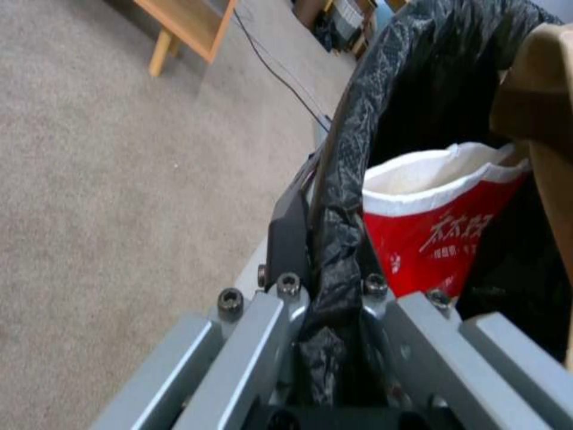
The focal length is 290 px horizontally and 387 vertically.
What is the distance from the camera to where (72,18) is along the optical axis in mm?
833

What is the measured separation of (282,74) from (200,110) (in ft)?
2.69

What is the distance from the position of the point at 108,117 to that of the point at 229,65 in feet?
2.30

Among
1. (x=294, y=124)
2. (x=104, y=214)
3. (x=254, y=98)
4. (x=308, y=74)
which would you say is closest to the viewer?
(x=104, y=214)

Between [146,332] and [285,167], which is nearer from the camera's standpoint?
[146,332]

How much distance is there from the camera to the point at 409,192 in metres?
0.12

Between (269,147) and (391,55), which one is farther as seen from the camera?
(269,147)

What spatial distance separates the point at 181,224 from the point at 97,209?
18.1 cm

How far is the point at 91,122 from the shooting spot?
697 mm

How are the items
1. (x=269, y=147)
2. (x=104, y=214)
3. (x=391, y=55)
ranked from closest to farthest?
(x=391, y=55), (x=104, y=214), (x=269, y=147)

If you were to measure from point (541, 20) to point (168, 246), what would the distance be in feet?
2.21

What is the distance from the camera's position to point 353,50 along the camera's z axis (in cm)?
365.6

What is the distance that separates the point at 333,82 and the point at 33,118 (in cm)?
208.3

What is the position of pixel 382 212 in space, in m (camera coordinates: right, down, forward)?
(0.037, -0.001, 0.111)

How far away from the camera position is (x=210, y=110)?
104.5cm

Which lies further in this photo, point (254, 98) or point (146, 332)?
point (254, 98)

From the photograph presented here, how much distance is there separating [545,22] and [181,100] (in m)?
0.99

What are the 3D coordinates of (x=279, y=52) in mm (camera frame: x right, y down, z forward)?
(-48, -786, 1867)

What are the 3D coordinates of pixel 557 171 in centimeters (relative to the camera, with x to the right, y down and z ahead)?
(9.9, -1.2, 10.6)

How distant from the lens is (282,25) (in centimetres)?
225.4

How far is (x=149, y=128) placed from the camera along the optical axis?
81.2cm

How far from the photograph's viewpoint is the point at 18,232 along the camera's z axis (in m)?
0.49

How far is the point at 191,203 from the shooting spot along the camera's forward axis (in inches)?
30.48
